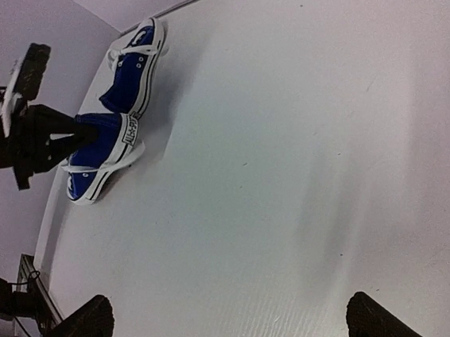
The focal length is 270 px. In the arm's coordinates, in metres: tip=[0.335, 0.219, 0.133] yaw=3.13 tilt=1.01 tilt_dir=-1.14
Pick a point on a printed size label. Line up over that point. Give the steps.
Printed size label: at (130, 133)
Spot straight below the gripper: (329, 292)
Offset right in the image ≈ -0.215 m
Offset up in the image ≈ 0.197 m
Image right, in the arm's axes = (cos(yaw), sin(yaw)) = (cos(3.13), sin(3.13)) = (-1.000, 0.012)
Image up, in the arm's axes = (-sin(yaw), cos(yaw)) = (-0.012, -1.000)
Move = offset right × image right + offset up × image up = -0.215 × (-1.000, 0.012) + 0.197 × (-0.012, -1.000) = (0.213, -0.200) m
Goal = tip + move = (0.335, 0.219) + (0.213, -0.200) = (0.548, 0.019) m
Length of the move = √(0.213² + (-0.200)²) = 0.292 m
Lined up already (within 0.02 m)? 0.292 ≥ 0.02, so no
